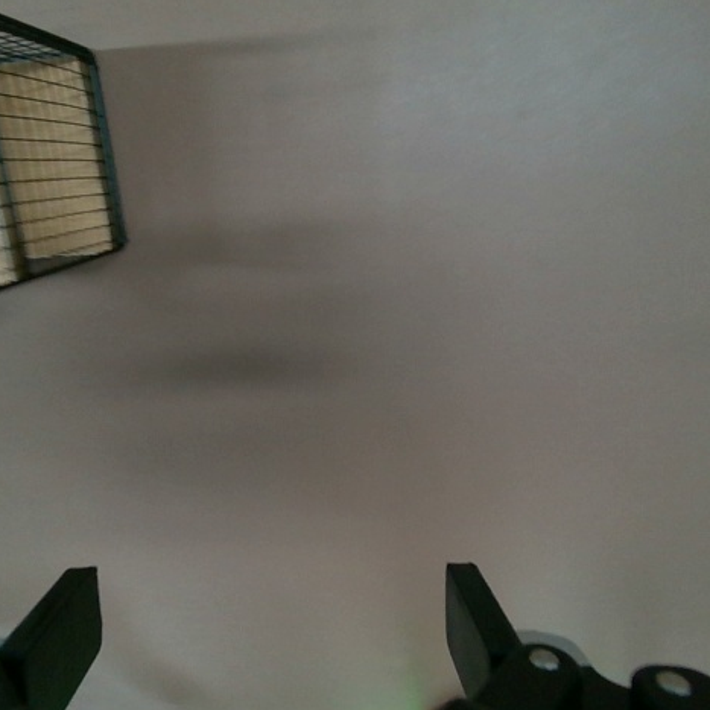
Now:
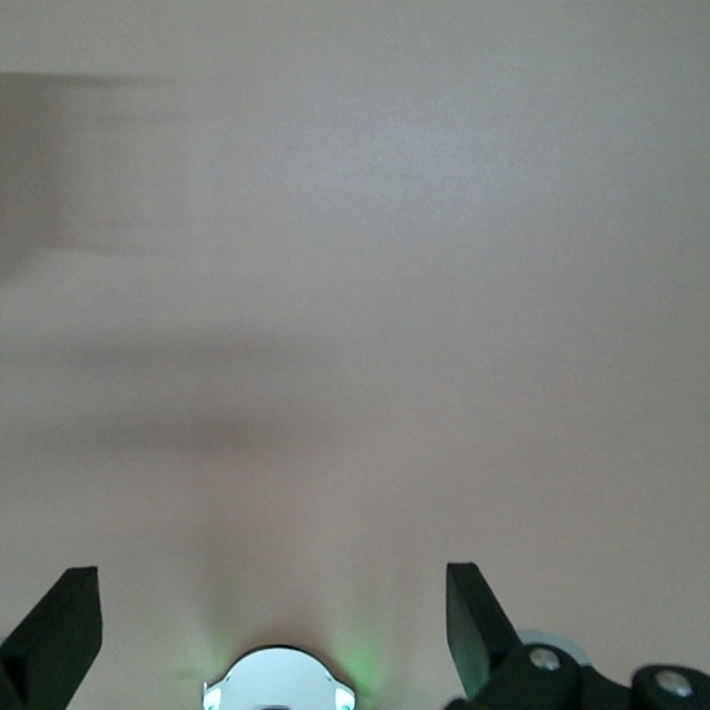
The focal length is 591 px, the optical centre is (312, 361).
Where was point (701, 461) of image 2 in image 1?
out of view
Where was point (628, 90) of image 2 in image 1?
out of view
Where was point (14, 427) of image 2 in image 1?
[179, 469]
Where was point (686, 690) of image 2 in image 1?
on the gripper
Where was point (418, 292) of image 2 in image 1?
[693, 298]
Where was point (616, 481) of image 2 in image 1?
out of view
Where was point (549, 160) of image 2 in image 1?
out of view
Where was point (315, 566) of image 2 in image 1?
[531, 622]
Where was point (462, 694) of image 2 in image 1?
on the gripper
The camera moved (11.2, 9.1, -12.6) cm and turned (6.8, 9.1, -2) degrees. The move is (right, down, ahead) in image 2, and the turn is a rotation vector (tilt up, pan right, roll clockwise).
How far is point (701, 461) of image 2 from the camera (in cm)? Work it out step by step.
In image 1: out of view, so can't triangulate
Depth ~ 67.0 cm
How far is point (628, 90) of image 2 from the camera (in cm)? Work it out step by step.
In image 1: out of view, so can't triangulate
Depth ~ 58.9 cm
